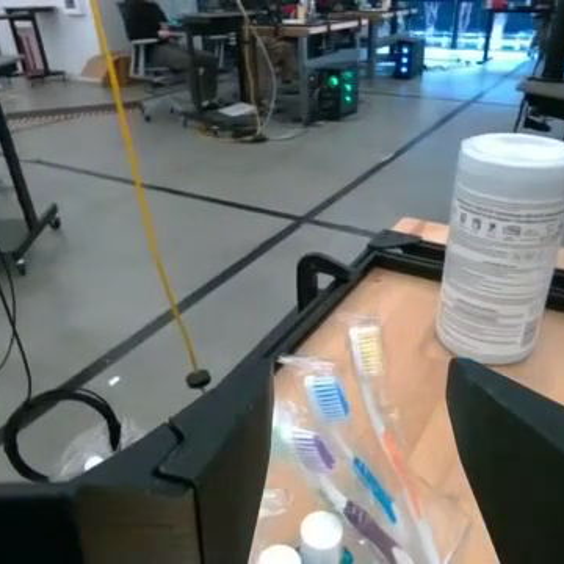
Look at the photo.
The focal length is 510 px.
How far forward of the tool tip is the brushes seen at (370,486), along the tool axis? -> about 4.7 inches
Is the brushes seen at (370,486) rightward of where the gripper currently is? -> yes
